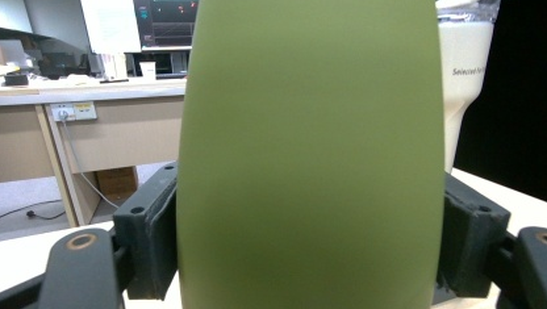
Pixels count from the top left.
From pixel <211, 203>, how far is pixel <379, 293> (cm)? Answer in a sentence.
As the crow flies, pixel <211, 203> to pixel <379, 293> is 4.2 cm.
Depth-wise, which is further back, pixel <458, 218> or pixel <94, 37>? Answer in a sentence.
Ranking pixel <458, 218> and pixel <94, 37> by depth, the farther comes out as pixel <94, 37>.
Which of pixel <379, 293> and pixel <91, 200> is at the greater distance from the camera? Answer in a sentence.
Of pixel <379, 293> and pixel <91, 200>, the more remote from the camera is pixel <91, 200>.
Need depth of pixel <474, 58> from the camera. [cm] Answer in a sentence.
From the viewpoint of this photo, pixel <474, 58> is 18.5 cm away.
